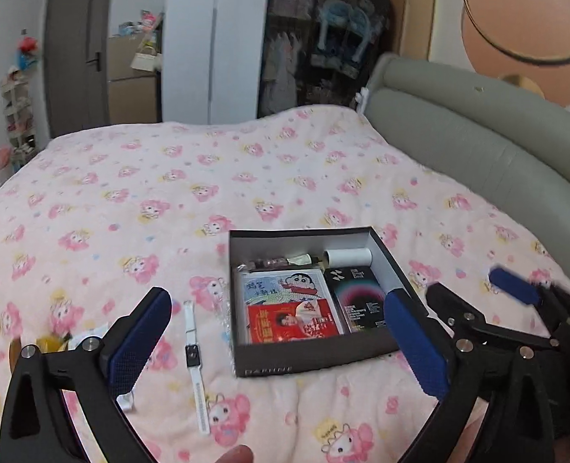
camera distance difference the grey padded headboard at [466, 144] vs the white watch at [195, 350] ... 407mm.
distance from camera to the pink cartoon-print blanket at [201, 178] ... 784mm.
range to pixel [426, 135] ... 963mm.
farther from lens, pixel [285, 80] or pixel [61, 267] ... Pixel [285, 80].
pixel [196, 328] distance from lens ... 399mm.
